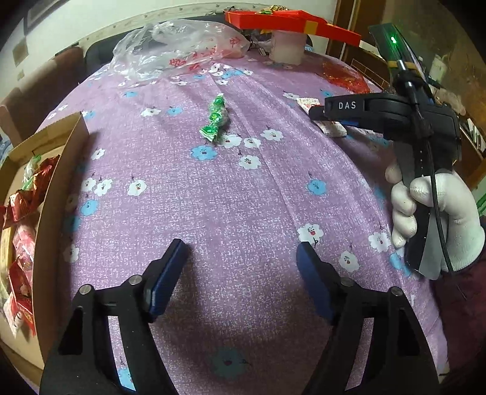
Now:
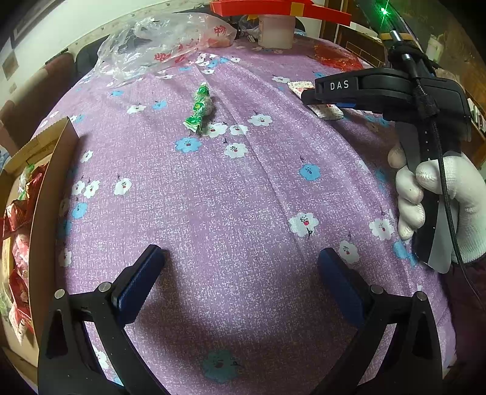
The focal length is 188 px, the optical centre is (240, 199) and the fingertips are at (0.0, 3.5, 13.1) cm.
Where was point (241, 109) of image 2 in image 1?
[254, 123]
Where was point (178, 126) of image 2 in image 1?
[194, 134]
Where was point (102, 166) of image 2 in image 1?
[115, 166]
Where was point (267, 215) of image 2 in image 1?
[278, 224]
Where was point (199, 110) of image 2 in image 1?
[215, 120]
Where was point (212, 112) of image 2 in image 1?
[227, 123]
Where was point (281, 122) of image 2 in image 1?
[291, 139]
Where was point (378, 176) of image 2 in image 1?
[377, 193]
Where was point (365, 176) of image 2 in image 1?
[367, 193]
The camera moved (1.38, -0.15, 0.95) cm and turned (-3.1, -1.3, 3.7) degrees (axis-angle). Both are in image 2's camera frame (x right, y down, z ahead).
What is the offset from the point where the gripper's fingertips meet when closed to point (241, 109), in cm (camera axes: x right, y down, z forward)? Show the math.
In image 1: (254, 123)
Lens distortion: too large to triangulate
Depth ≈ 19.0 cm
Right of the camera ≈ 0.1 cm
Down from the camera ≈ -9.9 cm
Offset = (right, down, depth) - fingertips = (0.1, -9.9, 19.0) - (0.0, 3.5, 13.1) = (0.1, -13.4, 5.9) cm
Is that point where the fingertips would close? no
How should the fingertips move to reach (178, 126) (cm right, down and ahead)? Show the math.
In image 1: (194, 134)
Lens distortion: too large to triangulate
Depth ≈ 17.6 cm
Right of the camera ≈ -6.4 cm
Down from the camera ≈ -7.4 cm
Offset = (right, down, depth) - fingertips = (-6.4, -7.4, 17.6) - (0.0, 3.5, 13.1) = (-6.4, -10.9, 4.5) cm
Is that point where the fingertips would close? no
